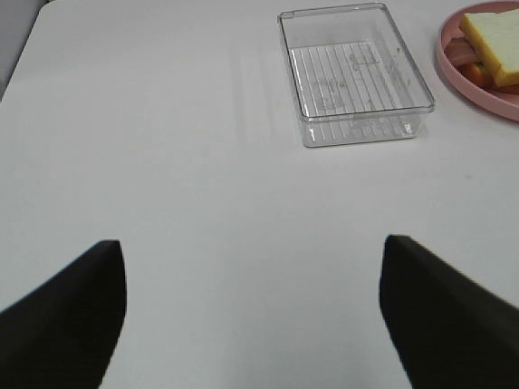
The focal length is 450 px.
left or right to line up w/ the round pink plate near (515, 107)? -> right
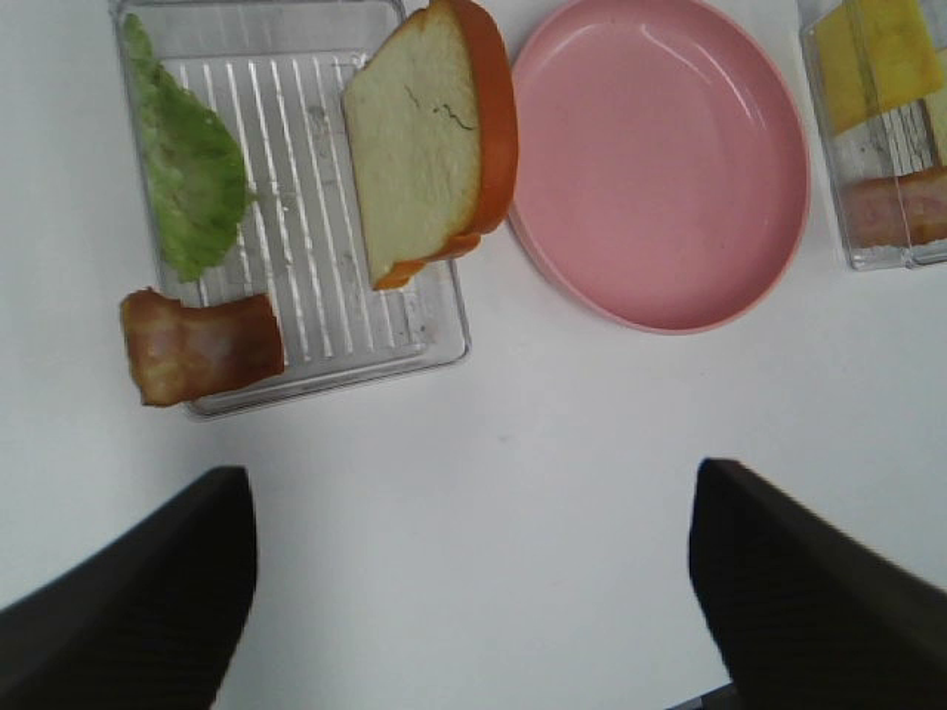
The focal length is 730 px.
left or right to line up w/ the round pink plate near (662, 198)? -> right
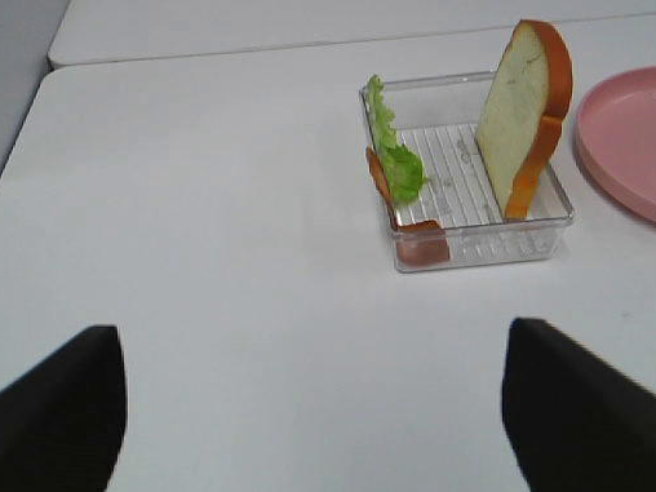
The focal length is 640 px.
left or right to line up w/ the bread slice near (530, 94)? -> right
